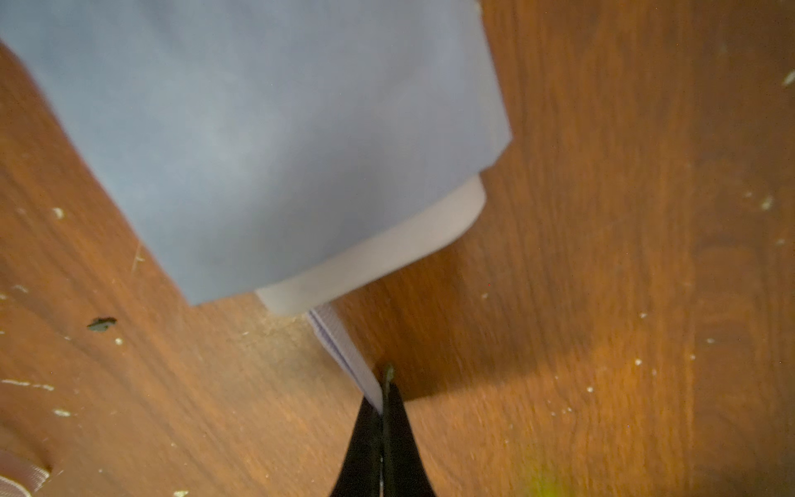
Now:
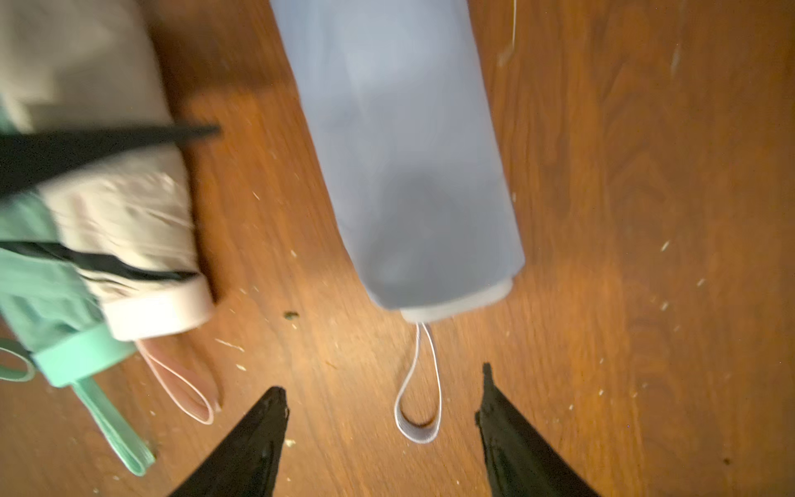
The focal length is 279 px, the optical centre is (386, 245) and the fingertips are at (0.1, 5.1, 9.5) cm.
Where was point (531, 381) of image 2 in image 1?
[528, 363]
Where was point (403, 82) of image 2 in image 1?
out of view
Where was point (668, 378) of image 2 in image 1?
[750, 324]
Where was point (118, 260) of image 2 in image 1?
out of view
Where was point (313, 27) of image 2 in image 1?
out of view
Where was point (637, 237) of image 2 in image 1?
[736, 67]
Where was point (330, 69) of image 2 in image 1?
out of view
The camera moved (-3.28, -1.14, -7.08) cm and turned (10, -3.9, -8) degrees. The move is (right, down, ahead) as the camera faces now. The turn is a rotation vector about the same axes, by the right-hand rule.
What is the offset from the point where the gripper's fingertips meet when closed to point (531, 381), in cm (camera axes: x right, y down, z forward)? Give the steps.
Match in image 1: (528, 363)
Lens distortion: small
Corrected for the turn = (528, 363) rotated by (-10, 3.9, 8) degrees = (545, 456)
Disparity in y = 456 - 381 = 75 px
Pixels from centre = 456 - 245 = 211 px
Depth = (focal length * move down - pixels from centre * move ahead) / disparity = (279 * (-1.14) - 211 * (-7.08)) / 75 = (-318.06 - (-1493.88)) / 75 = 1175.82 / 75 = 15.7 cm
Right of the camera ≈ 8.2 cm
Down from the camera ≈ 7.1 cm
Offset = (right, down, depth) - fingertips = (8.2, 7.1, 15.7) - (0.1, 5.1, 9.5) = (8.1, 2.0, 6.2) cm
Between the fingers? no
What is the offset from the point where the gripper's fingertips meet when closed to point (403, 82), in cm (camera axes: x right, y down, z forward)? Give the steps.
Match in image 1: out of view, so can't triangulate
Estimated depth ≈ 12.4 cm
Right of the camera ≈ 0.8 cm
Down from the camera ≈ -6.7 cm
Offset = (right, down, depth) - fingertips = (0.8, -6.7, 12.4) - (0.1, 5.1, 9.5) = (0.7, -11.8, 2.9) cm
Between the fingers? no
